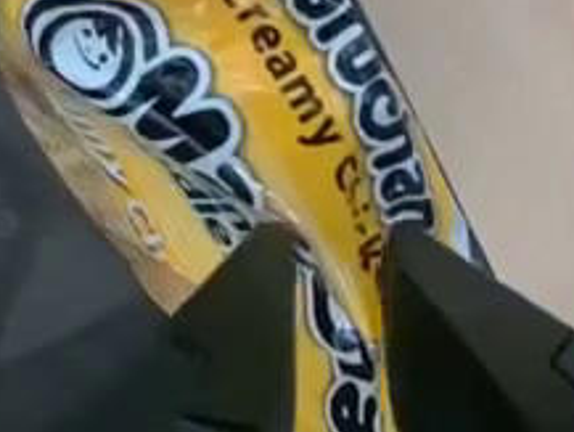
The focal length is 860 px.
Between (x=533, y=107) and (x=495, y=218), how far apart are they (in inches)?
1.27

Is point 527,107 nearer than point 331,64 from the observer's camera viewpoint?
No

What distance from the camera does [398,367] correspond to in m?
0.099

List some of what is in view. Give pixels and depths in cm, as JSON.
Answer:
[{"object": "yellow packet", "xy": [223, 46], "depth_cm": 11.1}]

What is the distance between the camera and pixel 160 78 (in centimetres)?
11.3

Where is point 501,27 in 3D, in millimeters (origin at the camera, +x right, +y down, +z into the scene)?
(55, -49, 218)

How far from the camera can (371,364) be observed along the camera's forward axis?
0.416 feet

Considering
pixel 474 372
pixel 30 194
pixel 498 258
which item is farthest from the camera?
pixel 498 258

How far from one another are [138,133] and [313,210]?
0.026 meters

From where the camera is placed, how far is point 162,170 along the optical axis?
12.2cm

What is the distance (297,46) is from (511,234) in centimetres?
14.4

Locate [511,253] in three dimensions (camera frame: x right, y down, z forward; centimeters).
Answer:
(6.2, 1.0, 24.3)

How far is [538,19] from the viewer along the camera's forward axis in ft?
0.718

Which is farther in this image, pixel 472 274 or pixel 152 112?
pixel 152 112

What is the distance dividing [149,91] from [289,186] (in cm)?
2.3

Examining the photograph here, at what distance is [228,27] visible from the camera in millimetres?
111

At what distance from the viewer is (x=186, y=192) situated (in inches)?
4.81

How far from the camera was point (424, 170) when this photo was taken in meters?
0.124
